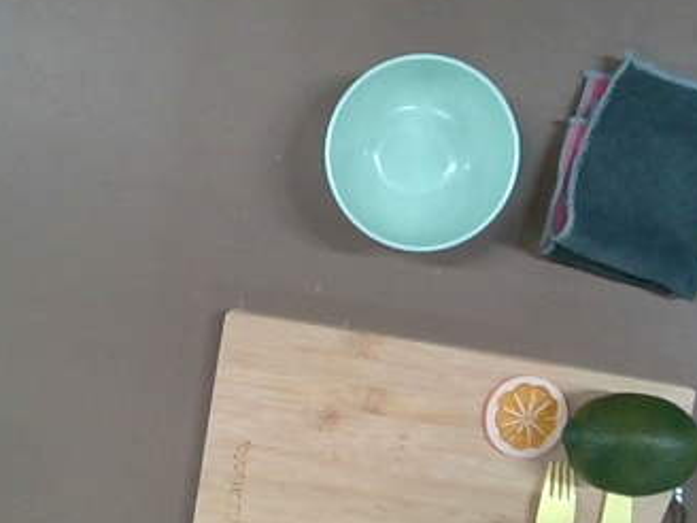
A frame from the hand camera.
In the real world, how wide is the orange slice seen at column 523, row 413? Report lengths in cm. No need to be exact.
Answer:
6 cm
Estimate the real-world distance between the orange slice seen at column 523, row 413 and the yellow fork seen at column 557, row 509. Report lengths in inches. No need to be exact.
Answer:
3 in
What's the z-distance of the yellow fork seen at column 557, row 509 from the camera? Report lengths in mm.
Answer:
567 mm
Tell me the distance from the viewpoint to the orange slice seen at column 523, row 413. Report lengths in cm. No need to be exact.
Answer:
56 cm
